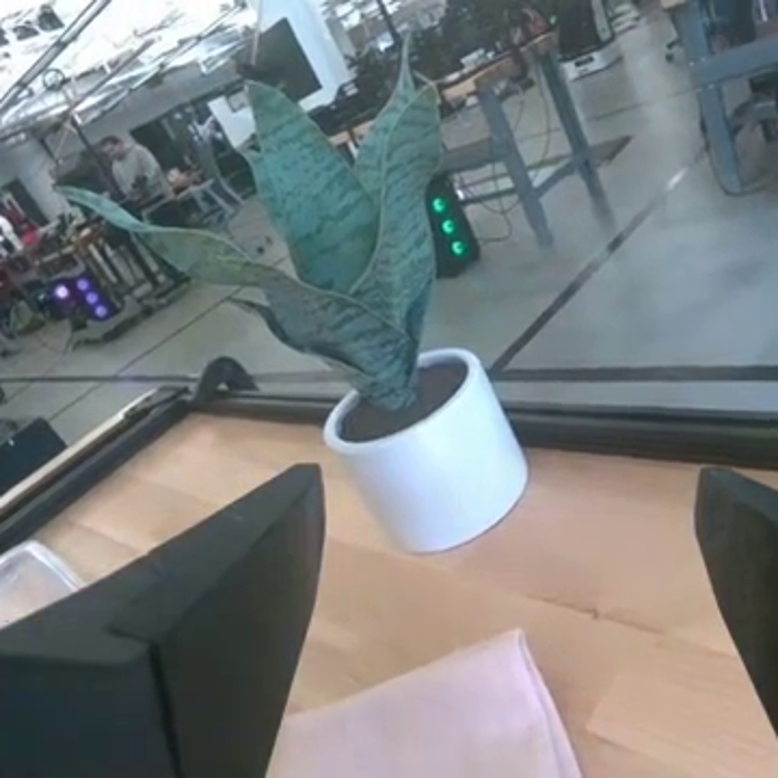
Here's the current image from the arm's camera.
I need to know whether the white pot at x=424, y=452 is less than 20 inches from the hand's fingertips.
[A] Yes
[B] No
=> [A] Yes
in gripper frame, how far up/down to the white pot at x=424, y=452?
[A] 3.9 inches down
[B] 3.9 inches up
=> [A] 3.9 inches down
